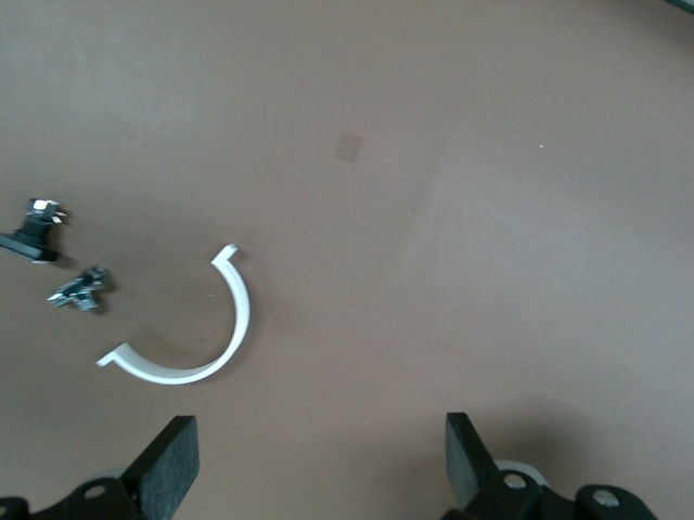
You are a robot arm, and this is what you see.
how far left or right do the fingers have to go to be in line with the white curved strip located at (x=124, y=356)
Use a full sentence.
The side-to-side move that centers the gripper on the white curved strip located at (x=124, y=356) is 9 inches left.
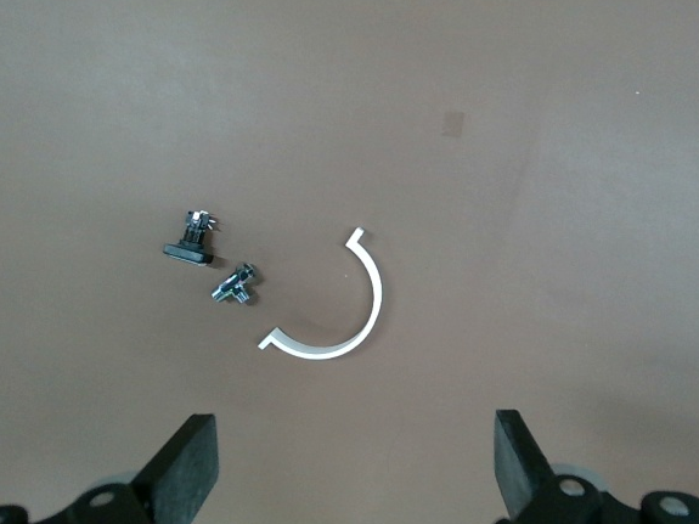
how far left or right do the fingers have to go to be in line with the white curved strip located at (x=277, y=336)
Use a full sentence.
The side-to-side move that centers the gripper on the white curved strip located at (x=277, y=336) is 5 inches left.
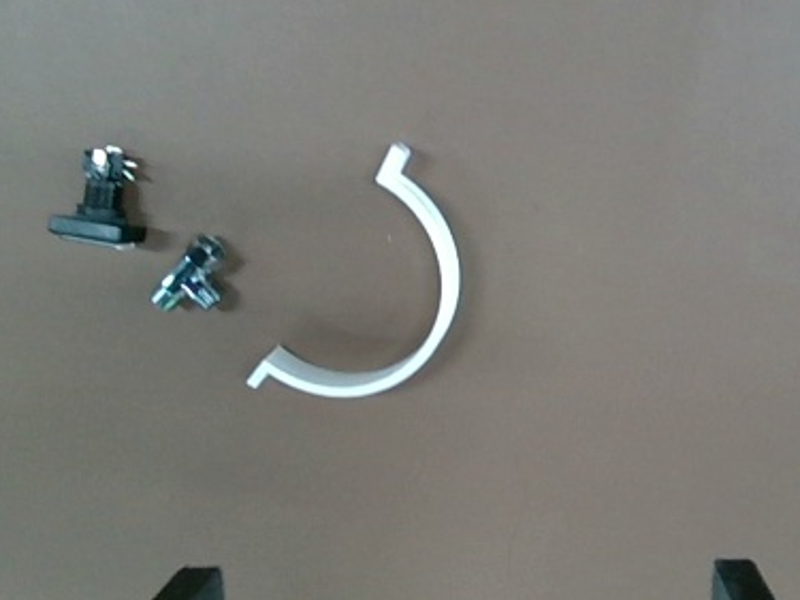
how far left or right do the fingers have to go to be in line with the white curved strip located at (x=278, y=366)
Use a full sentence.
The side-to-side move that centers the gripper on the white curved strip located at (x=278, y=366) is 6 inches left.
